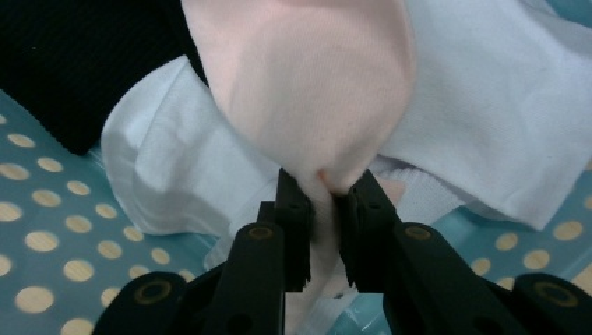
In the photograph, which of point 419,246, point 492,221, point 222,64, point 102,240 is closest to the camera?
point 419,246

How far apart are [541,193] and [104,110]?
0.611 feet

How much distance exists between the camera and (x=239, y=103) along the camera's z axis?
9.5 cm

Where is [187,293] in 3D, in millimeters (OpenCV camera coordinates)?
(-21, 24, 58)

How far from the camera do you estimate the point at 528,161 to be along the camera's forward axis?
0.12 m

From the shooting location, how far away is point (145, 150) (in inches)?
5.10

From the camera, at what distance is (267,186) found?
0.14 meters

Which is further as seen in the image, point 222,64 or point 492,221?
point 492,221

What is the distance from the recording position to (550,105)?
0.381 ft

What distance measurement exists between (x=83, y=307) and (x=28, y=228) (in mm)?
33

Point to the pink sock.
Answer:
(307, 90)

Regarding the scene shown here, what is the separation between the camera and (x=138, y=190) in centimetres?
13.1

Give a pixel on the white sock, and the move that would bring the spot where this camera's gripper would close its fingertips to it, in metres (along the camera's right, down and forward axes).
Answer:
(489, 119), offset (0.064, -0.025, 0.002)

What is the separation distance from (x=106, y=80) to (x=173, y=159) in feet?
0.15

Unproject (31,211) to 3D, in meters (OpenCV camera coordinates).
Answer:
(-0.090, 0.015, 0.103)

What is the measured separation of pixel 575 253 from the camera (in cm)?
10.3

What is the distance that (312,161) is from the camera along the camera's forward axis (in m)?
0.09

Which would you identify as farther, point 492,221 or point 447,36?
point 492,221

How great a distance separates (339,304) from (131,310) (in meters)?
0.11
